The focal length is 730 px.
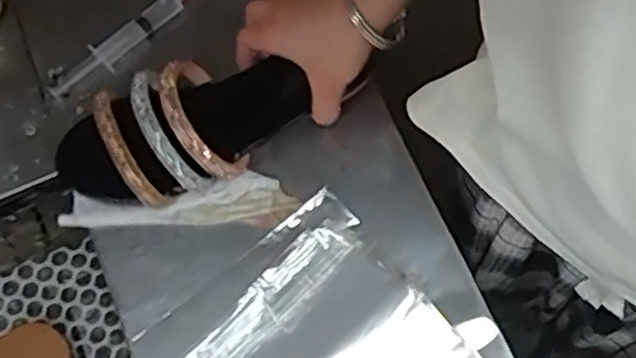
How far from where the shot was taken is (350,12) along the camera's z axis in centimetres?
49.6

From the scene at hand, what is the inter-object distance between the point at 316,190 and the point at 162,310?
0.140 metres

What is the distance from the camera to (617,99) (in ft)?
0.951

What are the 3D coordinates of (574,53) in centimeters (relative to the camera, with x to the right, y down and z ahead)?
(10.4, -5.1, 28.6)

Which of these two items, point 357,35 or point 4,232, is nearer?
point 357,35

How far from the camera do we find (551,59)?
30.4 centimetres

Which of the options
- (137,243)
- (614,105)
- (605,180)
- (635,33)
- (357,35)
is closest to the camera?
(635,33)

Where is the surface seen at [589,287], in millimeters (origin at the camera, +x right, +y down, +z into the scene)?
(196, 78, 518)

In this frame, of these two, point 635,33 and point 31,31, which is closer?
point 635,33

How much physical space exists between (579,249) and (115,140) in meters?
0.328

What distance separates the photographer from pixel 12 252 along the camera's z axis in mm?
587

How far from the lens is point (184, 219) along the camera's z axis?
0.556 meters

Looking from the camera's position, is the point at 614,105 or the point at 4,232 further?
the point at 4,232

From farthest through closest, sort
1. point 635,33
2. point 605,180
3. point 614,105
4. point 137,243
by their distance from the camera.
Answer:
point 137,243 → point 605,180 → point 614,105 → point 635,33

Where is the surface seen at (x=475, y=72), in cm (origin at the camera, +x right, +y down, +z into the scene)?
(9.9, -6.7, 44.9)

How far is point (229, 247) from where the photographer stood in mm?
545

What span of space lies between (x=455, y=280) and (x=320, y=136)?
0.153 meters

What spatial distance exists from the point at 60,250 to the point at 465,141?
0.323m

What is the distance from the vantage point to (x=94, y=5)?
624mm

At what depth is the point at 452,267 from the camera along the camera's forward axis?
0.533 metres

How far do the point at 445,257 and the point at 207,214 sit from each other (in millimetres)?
180

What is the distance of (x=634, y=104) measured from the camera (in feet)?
0.937

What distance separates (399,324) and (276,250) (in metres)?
0.104
